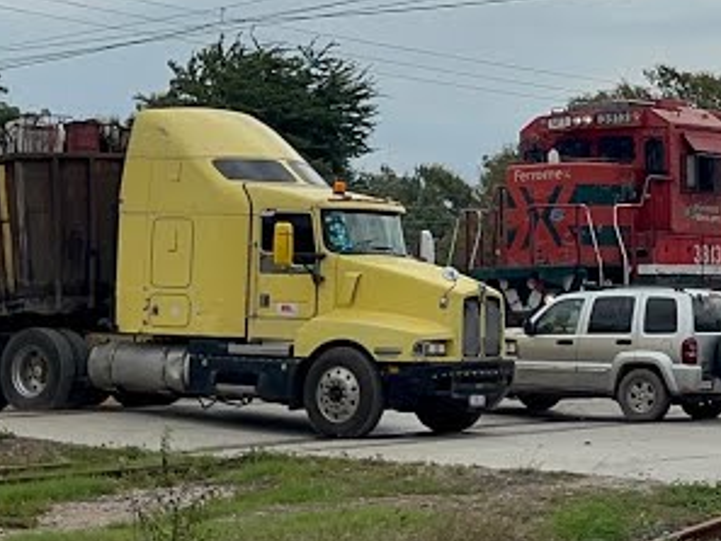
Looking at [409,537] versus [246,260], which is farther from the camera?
[246,260]

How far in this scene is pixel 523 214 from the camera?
29912 mm

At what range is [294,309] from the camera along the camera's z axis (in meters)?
22.0

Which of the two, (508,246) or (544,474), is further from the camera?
(508,246)

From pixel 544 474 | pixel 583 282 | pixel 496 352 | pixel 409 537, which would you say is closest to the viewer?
pixel 409 537

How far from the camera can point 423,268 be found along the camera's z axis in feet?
72.8

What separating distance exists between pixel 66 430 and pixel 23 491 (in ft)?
20.0

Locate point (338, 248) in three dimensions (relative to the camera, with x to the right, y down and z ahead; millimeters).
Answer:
(-269, -270, 22014)

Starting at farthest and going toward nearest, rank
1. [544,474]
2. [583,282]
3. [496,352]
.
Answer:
[583,282], [496,352], [544,474]

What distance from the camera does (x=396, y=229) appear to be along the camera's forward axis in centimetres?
2259

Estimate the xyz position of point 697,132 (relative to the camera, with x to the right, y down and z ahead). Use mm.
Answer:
(5583, -2290, 29516)

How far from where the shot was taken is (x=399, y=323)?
2142 centimetres

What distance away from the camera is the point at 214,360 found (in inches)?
892

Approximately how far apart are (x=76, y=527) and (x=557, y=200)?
54.7ft

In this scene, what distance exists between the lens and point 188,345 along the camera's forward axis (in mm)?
22940

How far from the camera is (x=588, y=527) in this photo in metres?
13.7

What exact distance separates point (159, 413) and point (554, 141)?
366 inches

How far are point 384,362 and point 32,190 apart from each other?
561cm

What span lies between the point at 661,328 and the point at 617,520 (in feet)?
36.5

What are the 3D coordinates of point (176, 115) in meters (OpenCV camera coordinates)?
(-2.40, -2.02, 23.19)

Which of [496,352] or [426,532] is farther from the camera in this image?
[496,352]

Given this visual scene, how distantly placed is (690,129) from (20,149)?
11.5m

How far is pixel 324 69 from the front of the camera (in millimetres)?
40927
